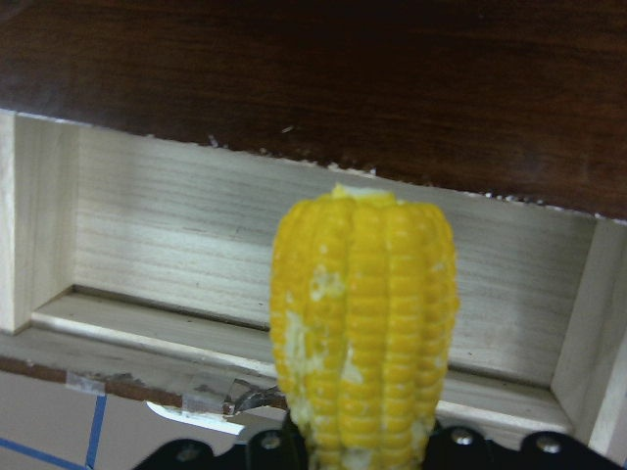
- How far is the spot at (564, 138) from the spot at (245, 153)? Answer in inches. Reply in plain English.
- My estimate is 4.7 in.
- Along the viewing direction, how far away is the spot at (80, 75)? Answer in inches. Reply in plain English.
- Roughly 7.2 in.
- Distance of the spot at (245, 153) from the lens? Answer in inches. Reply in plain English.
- That's 7.1 in.
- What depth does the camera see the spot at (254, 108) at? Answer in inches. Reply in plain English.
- 6.9 in.
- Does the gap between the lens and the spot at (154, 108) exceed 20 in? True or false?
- False
